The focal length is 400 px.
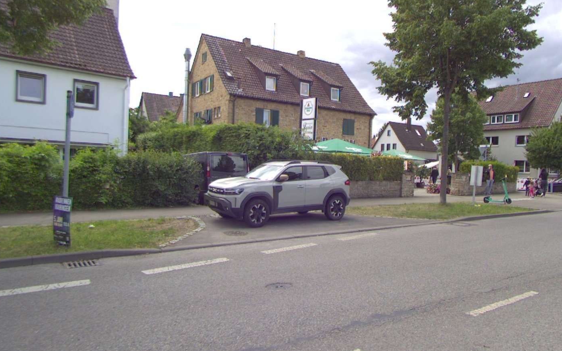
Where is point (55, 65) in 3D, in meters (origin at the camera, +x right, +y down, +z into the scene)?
(-11.55, -5.44, 20.38)

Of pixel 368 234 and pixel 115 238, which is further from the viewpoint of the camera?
pixel 368 234

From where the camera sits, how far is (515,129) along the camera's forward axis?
47.9 metres

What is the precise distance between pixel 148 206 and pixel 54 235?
513 cm

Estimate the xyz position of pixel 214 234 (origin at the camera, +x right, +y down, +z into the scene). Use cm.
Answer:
(-141, 122, 844)

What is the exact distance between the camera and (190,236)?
8223mm

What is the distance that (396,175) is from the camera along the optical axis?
20.4 metres

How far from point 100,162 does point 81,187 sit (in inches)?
39.1

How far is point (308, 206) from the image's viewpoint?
1096 centimetres

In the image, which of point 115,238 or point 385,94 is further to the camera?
point 385,94

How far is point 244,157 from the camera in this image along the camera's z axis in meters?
15.3

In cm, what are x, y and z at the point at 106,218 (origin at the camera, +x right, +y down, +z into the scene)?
(-438, 103, 998)

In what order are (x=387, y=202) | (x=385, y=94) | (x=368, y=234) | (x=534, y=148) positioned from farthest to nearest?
(x=534, y=148), (x=385, y=94), (x=387, y=202), (x=368, y=234)

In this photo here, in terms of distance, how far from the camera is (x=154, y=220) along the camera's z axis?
10377mm

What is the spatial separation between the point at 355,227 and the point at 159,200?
672 cm

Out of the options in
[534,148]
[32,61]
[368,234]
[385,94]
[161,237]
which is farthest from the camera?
[534,148]

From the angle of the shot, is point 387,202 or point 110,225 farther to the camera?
point 387,202

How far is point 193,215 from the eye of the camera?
1100cm

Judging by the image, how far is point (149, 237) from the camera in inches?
310

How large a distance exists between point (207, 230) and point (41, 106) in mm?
15870

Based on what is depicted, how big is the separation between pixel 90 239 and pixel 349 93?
33.5 metres

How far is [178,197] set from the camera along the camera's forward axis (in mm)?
13485

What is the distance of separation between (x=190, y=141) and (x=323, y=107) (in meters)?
16.8
